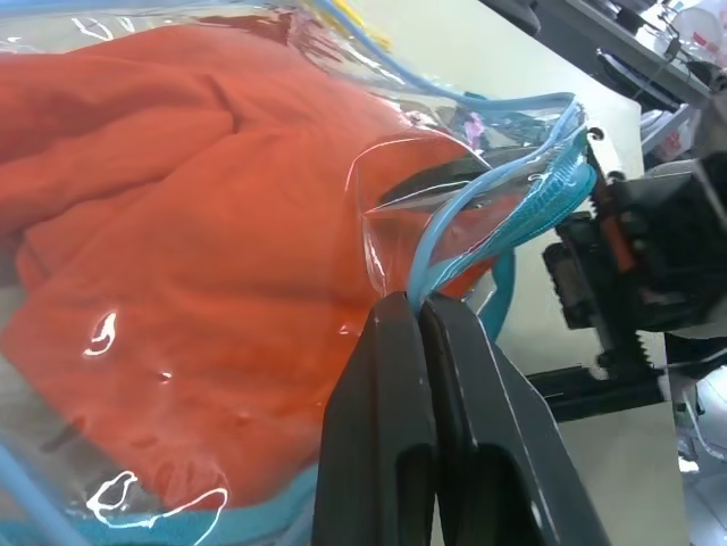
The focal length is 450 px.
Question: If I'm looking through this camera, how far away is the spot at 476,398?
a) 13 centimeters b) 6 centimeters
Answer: b

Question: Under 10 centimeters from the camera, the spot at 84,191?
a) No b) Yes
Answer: a

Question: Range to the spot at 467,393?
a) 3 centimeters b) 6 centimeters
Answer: b

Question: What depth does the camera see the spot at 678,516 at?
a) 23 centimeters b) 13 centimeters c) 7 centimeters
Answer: a

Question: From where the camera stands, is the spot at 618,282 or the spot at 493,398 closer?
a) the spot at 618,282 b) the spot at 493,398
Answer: b

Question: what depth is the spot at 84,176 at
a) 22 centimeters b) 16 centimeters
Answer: b

